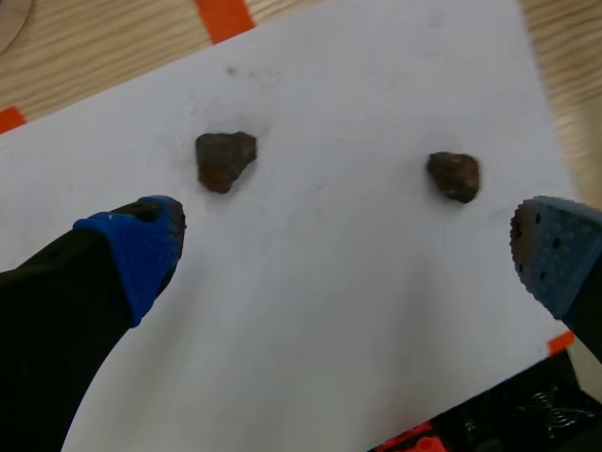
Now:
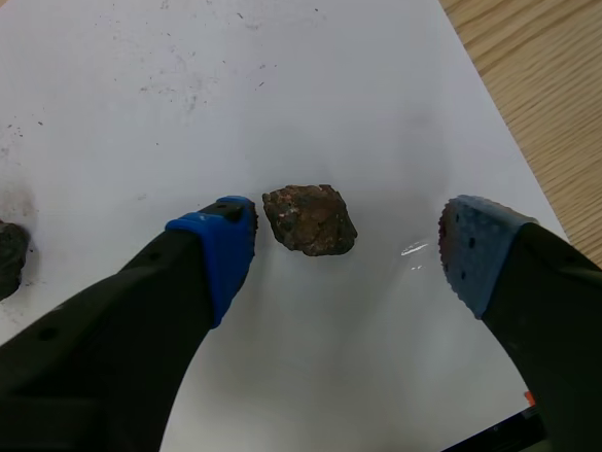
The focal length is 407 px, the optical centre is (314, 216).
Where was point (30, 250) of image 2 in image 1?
[253, 162]
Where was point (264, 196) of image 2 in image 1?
[434, 148]
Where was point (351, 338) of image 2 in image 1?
[455, 270]
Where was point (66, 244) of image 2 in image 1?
[282, 162]
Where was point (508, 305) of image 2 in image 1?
on the gripper
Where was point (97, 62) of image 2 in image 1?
[351, 46]
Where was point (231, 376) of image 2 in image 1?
[364, 294]
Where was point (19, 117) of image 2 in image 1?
[287, 67]
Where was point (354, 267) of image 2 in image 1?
[468, 213]
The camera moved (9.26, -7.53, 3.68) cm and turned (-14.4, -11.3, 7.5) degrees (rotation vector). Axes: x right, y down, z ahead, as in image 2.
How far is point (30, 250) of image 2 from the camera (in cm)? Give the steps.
Same point in image 1: (253, 162)
Lens distortion: small
Without the rotation = (253, 162) rotated by (14.4, 11.3, -7.5) degrees = (319, 57)
Shift in x = 319 − 30 = 289 px
Pixels from centre = 319 − 314 = 5 px
Depth = (focal length × move right − pixels from centre × move ahead) ÷ shift = (407 × 9.26 − 5 × 3.68) ÷ 289 = (3768.82 − 18.4) ÷ 289 = 3750.42 ÷ 289 = 13.0 cm
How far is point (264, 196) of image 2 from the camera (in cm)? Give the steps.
Same point in image 1: (434, 148)
Lens distortion: small
Without the rotation = (434, 148) rotated by (14.4, 11.3, -7.5) degrees = (524, 0)
Shift in x = 524 − 264 = 260 px
Pixels from centre = 524 − 314 = 210 px
Depth = (focal length × move right − pixels from centre × move ahead) ÷ shift = (407 × 9.26 − 210 × 3.68) ÷ 260 = (3768.82 − 772.8) ÷ 260 = 2996.02 ÷ 260 = 11.5 cm
